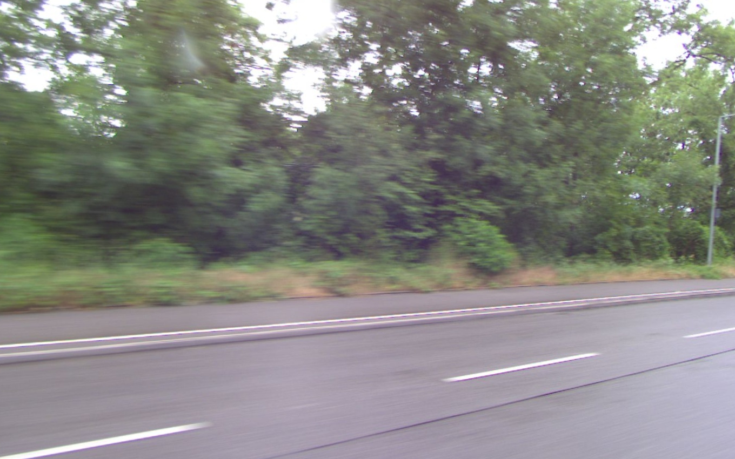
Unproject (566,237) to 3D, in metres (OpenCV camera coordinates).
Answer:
(10.06, 0.40, 27.31)

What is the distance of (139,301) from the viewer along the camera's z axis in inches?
386

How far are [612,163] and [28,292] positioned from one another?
24.5m

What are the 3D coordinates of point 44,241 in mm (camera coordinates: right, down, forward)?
(-6598, 234, 10658)

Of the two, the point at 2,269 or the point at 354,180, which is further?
the point at 354,180

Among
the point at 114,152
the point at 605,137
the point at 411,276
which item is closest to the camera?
the point at 114,152

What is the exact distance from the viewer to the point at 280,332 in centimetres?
852

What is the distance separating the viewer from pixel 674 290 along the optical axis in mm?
16963

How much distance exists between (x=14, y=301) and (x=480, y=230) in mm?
12357

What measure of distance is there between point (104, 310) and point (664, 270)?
73.0 ft

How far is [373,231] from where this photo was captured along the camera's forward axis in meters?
15.3

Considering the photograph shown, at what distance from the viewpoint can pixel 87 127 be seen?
9987 millimetres

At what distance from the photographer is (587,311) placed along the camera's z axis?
12170 millimetres

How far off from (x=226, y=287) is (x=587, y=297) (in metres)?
9.28

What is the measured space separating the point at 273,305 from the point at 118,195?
15.0 feet

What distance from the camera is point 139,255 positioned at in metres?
11.4

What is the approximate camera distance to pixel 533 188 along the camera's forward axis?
740 inches

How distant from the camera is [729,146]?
103 feet

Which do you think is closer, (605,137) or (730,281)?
(730,281)

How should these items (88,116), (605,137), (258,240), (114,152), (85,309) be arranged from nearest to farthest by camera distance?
(85,309) < (88,116) < (114,152) < (258,240) < (605,137)

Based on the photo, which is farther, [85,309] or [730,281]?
[730,281]

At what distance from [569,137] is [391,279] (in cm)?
1124

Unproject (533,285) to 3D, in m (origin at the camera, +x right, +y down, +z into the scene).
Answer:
(4.94, 1.62, 15.99)
